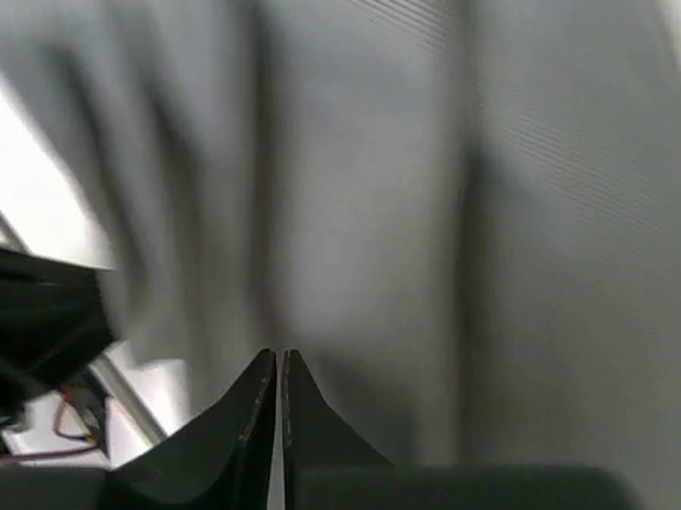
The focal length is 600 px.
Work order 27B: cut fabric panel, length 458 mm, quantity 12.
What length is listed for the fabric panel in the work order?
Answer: The work order lists a length of 458 mm.
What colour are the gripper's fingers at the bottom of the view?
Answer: Black
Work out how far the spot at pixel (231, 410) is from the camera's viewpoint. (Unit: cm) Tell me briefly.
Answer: About 9.8 cm from the camera.
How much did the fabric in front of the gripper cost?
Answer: I can't tell what the fabric cost from a photo.
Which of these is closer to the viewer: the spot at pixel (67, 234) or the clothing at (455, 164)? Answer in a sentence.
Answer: It looks like the clothing at (455, 164) is nearer.
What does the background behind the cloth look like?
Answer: It is bright white on the left, with a metal-looking bar and some wires showing.
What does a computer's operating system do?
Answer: It manages the computer's hardware and lets other programs run on it.
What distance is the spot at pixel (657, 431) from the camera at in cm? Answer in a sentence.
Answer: I'd estimate 13.7 cm.
